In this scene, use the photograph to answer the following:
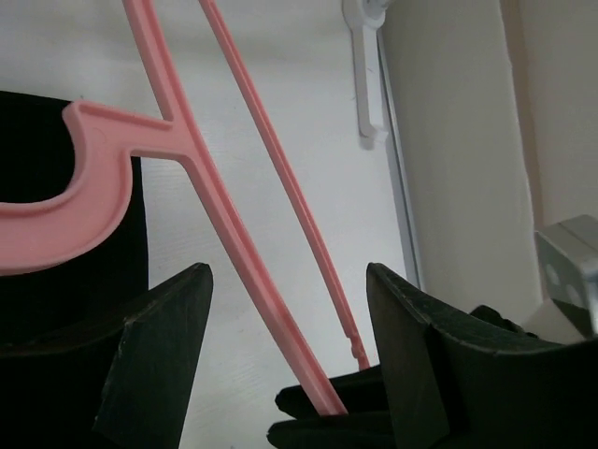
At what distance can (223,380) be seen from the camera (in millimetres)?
350

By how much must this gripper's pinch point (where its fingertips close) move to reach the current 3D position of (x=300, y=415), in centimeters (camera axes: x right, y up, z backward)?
(0.5, -8.1, -4.2)

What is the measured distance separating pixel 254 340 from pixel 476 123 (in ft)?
1.38

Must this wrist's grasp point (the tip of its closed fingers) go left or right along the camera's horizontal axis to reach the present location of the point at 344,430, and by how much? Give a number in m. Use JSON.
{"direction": "right", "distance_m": 0.025}

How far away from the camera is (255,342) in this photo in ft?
1.23

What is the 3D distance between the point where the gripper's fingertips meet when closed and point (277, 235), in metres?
0.26

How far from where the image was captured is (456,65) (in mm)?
518

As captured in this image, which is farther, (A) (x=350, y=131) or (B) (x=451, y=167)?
(B) (x=451, y=167)

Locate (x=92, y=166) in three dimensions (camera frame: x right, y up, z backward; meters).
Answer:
(-0.064, 0.019, -0.111)

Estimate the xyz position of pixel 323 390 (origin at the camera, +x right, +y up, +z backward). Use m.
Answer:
(0.010, -0.075, -0.170)

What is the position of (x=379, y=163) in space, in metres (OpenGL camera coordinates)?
(0.111, 0.095, -0.522)

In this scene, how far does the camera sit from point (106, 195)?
112 millimetres

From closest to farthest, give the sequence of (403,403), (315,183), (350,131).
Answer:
1. (403,403)
2. (315,183)
3. (350,131)

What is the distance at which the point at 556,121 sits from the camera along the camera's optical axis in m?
0.48

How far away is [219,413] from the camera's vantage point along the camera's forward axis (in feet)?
1.13

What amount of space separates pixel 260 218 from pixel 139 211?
125 millimetres

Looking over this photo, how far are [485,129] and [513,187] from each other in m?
0.09

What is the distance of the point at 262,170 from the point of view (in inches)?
15.60

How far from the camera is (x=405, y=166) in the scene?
1.928 feet

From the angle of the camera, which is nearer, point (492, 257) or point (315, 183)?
point (315, 183)

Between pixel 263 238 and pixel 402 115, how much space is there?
34.0 centimetres

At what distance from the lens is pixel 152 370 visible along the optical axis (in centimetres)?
9.0

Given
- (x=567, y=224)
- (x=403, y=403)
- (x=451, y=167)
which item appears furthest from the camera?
(x=451, y=167)

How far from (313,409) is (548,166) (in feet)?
1.59

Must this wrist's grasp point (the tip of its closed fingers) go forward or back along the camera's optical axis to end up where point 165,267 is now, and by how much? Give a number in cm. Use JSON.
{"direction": "forward", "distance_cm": 17.5}

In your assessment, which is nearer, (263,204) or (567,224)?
(567,224)

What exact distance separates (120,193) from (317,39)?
1.393 feet
